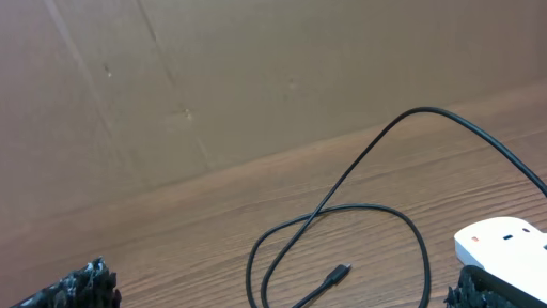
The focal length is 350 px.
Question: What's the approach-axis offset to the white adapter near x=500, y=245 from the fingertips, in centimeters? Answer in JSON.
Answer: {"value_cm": 15.7}

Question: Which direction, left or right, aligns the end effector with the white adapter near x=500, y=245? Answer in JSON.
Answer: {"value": "right"}

